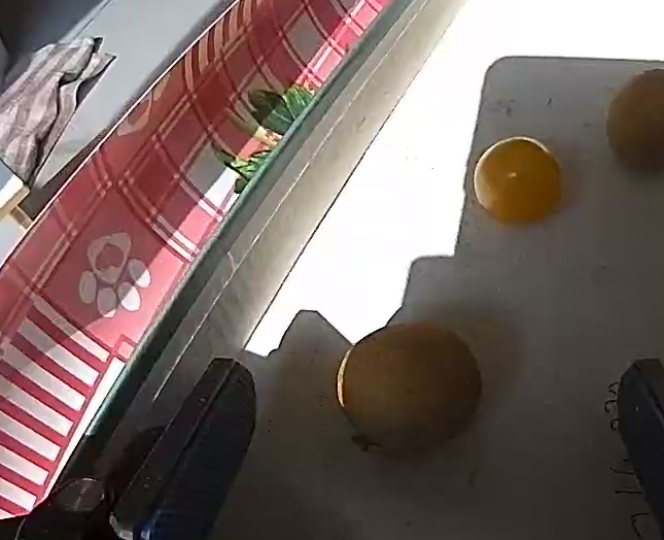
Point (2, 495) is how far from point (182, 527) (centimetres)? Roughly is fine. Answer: 6cm
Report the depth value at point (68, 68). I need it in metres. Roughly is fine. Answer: 1.16m
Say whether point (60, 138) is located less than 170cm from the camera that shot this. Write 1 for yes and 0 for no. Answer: 1
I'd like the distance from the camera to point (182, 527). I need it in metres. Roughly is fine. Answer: 0.08m
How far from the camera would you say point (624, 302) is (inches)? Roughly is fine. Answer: 5in
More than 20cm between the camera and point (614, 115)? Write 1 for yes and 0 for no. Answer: 0
